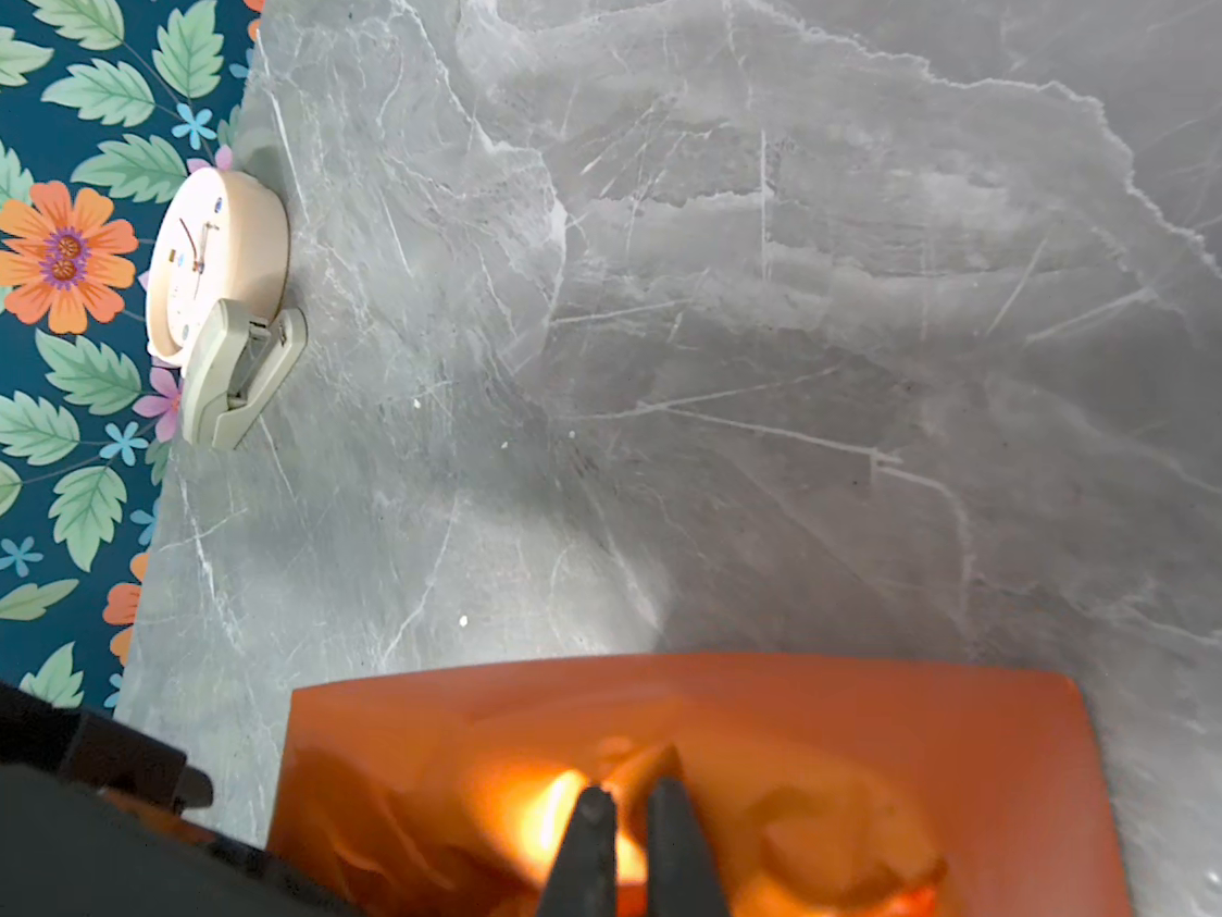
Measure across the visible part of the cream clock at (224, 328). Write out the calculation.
Actual size ≈ 17.3 cm
Edges: (198, 170), (243, 434)
Apparent size = √((243 - 198)² + (434 - 170)²) = 268 px
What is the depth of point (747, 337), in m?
0.248
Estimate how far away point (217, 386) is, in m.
0.439
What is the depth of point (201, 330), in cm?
44.0
